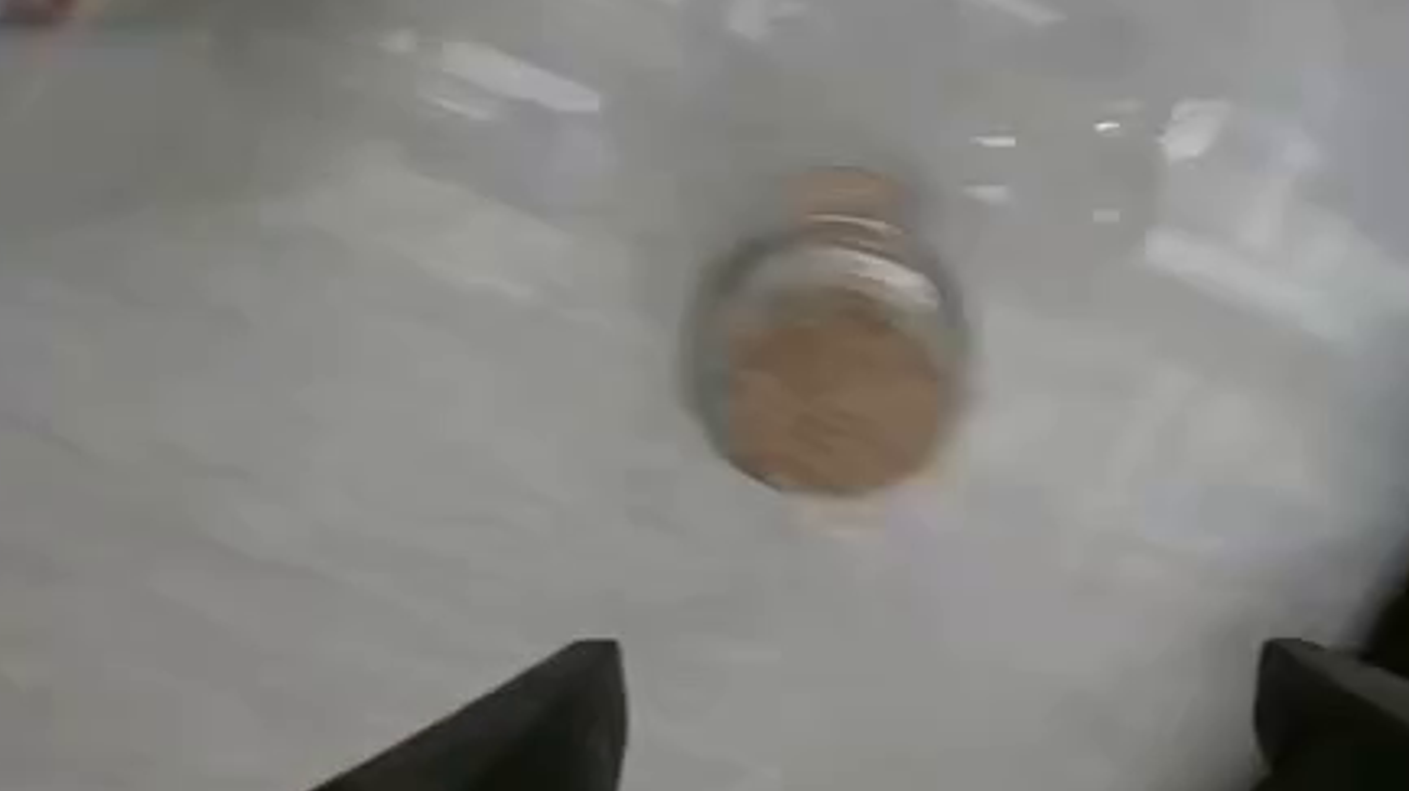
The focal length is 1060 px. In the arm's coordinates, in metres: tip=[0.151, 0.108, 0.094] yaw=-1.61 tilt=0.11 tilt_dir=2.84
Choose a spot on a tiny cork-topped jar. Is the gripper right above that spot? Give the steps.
Tiny cork-topped jar: at (828, 340)
Where the gripper would land: (931, 402)
Error right in the image ≈ -0.017 m
Error up in the image ≈ 0.011 m
Image right, in the arm's axes = (cos(yaw), sin(yaw)) = (cos(-1.61), sin(-1.61)) = (-0.039, -0.999)
Image up, in the arm's axes = (-sin(yaw), cos(yaw)) = (0.999, -0.039)
Move = error right · image right + error up · image up = -0.017 · (-0.039, -0.999) + 0.011 · (0.999, -0.039) = (0.012, 0.017) m
Target = tip + move = (0.151, 0.108) + (0.012, 0.017) = (0.163, 0.125) m
Length of the move = √(0.012² + 0.017²) = 0.021 m
Lined up (within 0.02 m)? 0.021 ≥ 0.02, so no
